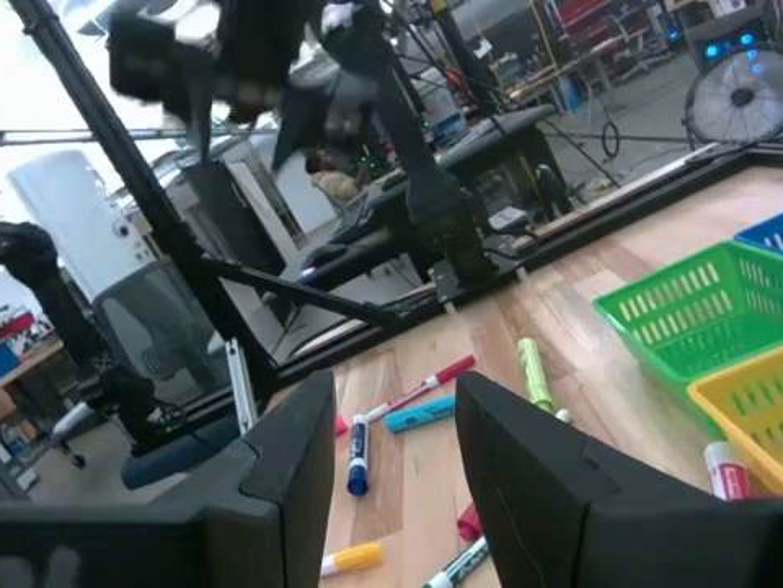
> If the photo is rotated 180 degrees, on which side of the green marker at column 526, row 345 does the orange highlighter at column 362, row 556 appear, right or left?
right
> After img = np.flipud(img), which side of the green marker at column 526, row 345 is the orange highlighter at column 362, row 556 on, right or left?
left
